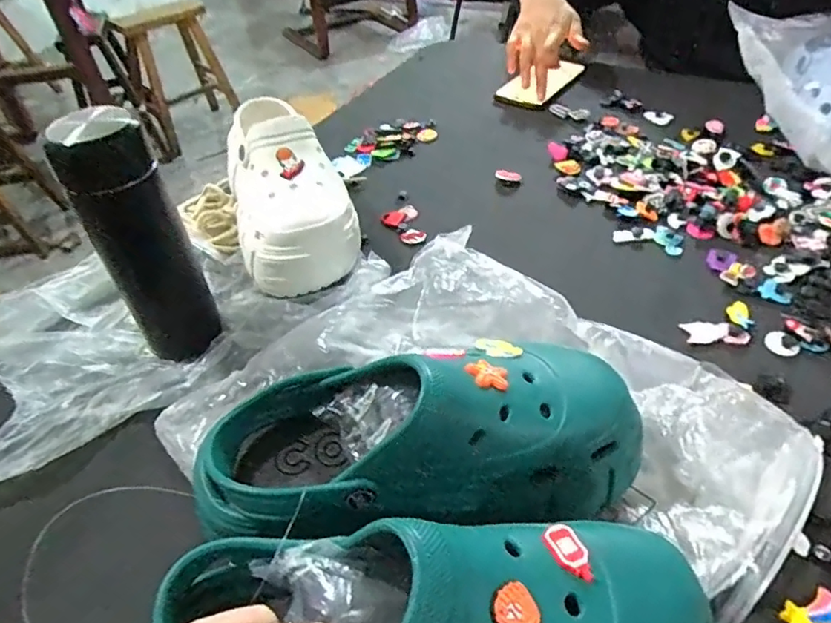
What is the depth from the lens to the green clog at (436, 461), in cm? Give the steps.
Edge pixels: (197, 455), (642, 426)
True size parallel to the image plane ≈ 26.2 cm
Apparent size = √((642 - 197)² + (455 - 426)²) = 446 px
Focal length ≈ 570 px
Distance from the camera = focal length × true size / apparent size = 570 × 26.2 / 446 = 33.5 cm
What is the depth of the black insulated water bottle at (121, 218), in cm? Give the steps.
Edge pixels: (78, 109), (192, 360)
True size parallel to the image plane ≈ 20.8 cm
Apparent size = √((192 - 78)² + (360 - 109)²) = 276 px
Distance from the camera = focal length × true size / apparent size = 570 × 20.8 / 276 = 43.0 cm
